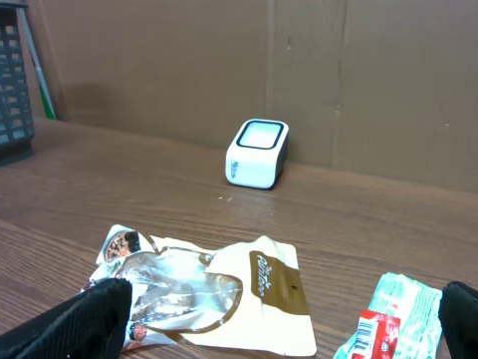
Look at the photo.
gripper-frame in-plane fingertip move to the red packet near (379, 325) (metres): right: 0.080, down: 0.159
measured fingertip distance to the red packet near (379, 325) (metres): 0.219
